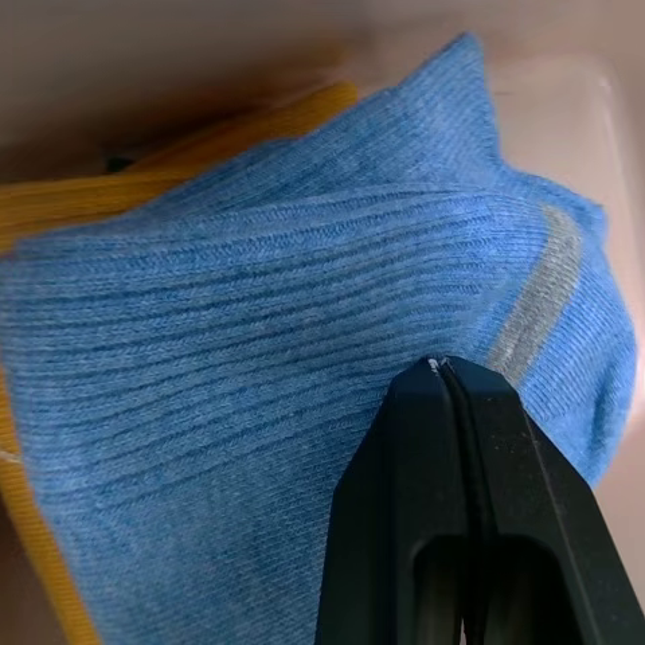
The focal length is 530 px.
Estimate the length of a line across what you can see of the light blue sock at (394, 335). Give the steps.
Real size ≈ 12.3 cm
Endpoints: (37, 503), (602, 239)
Apparent size = √((602 − 37)² + (503 − 239)²) = 624 px
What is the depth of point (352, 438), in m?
0.092
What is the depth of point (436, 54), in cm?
9.8
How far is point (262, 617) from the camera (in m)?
0.088
